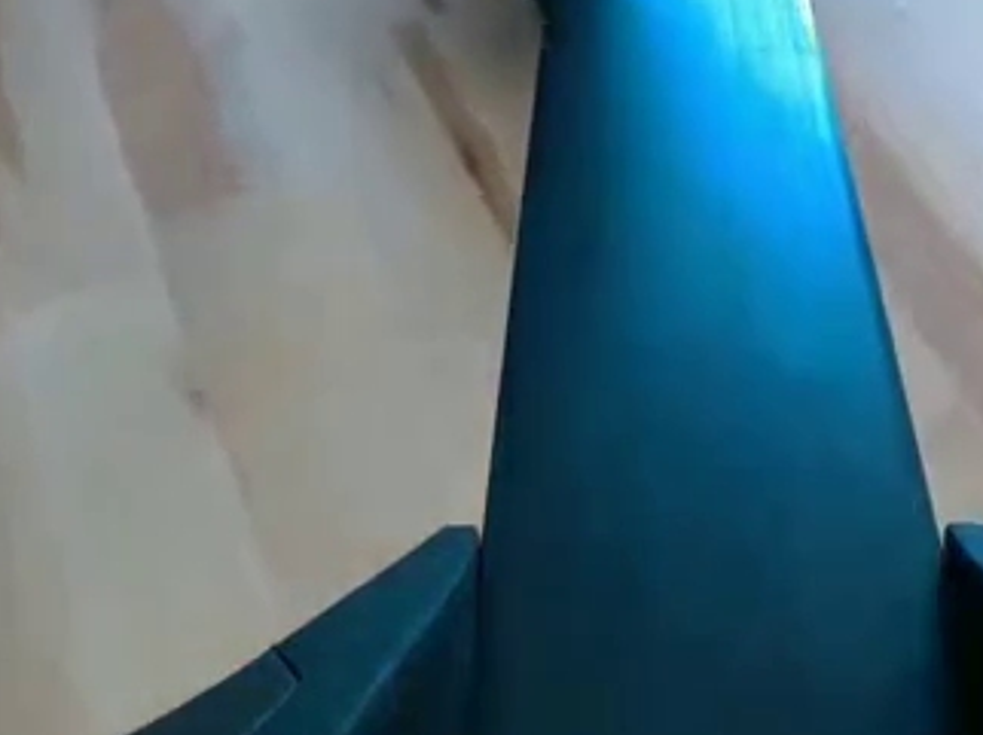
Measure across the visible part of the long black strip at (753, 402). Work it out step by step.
Physical size ≈ 4.3 cm
Edge pixels: (502, 402), (905, 402)
Apparent size = 905 − 502 = 403 px
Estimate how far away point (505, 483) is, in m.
0.100
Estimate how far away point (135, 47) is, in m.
0.318
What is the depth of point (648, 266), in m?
0.117
